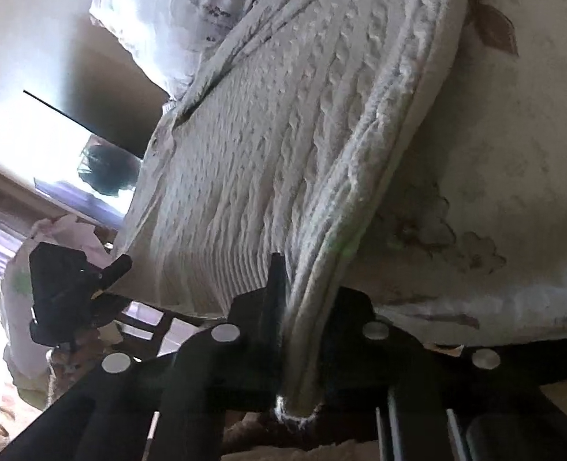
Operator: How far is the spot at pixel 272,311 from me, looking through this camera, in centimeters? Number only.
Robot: 9.4
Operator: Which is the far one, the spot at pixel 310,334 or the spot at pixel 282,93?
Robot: spot at pixel 282,93
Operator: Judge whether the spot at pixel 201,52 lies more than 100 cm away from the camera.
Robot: no
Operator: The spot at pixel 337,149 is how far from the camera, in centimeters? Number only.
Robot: 14.1
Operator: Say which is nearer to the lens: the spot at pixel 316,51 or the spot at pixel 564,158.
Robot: spot at pixel 564,158
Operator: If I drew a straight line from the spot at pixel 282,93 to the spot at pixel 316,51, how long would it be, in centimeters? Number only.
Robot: 3.6
